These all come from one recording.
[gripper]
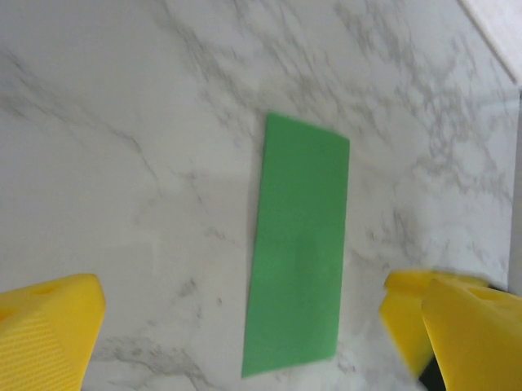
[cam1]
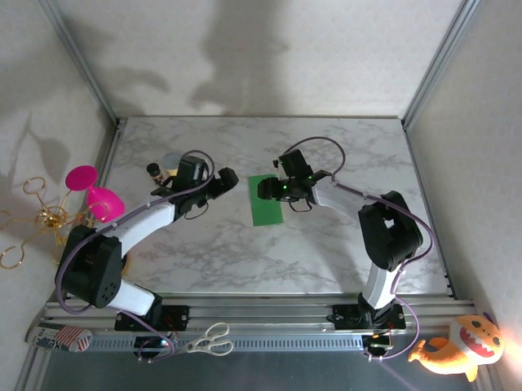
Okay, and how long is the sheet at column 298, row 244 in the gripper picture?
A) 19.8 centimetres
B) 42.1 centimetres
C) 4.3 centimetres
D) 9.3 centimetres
A
